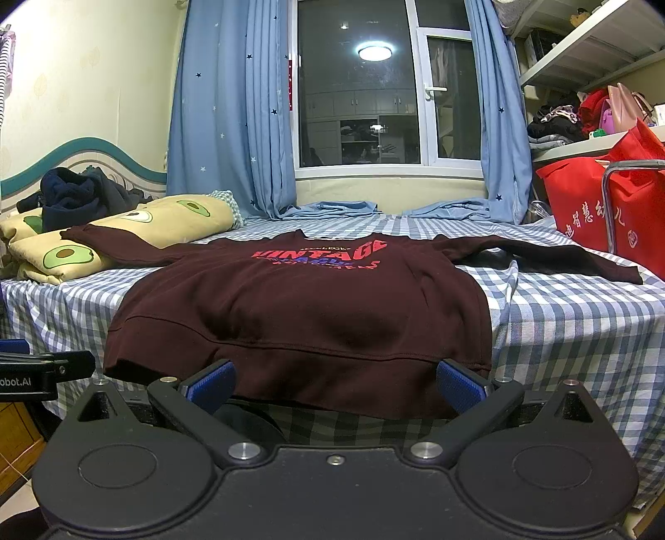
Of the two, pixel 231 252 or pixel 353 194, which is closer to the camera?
pixel 231 252

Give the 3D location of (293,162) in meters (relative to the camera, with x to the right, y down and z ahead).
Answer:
(-0.257, -0.714, 1.672)

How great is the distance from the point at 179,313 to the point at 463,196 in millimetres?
1664

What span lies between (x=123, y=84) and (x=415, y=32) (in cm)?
186.9

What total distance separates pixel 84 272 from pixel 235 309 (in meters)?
0.490

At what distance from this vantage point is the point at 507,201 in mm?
1310

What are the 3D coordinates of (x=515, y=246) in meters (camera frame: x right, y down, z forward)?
(0.284, -0.064, 0.437)

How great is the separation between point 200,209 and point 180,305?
2.795 ft

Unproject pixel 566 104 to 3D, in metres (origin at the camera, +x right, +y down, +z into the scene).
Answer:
(1.061, -0.845, 0.958)

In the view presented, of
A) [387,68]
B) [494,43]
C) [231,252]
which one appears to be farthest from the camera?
[387,68]

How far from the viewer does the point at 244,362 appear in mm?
327

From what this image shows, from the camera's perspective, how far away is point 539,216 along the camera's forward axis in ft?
3.917

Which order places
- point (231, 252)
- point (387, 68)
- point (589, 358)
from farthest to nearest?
point (387, 68) → point (231, 252) → point (589, 358)

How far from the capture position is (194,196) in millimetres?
1163

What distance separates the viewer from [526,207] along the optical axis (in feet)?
4.062

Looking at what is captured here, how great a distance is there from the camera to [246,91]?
4.922 ft

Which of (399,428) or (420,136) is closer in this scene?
(399,428)

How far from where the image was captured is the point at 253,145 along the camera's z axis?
5.200 ft

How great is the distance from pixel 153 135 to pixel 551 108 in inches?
91.50

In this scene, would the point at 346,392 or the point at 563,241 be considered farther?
the point at 563,241

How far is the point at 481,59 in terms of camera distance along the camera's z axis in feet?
4.011

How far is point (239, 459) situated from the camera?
5.3cm

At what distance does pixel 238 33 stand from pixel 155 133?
0.864 metres
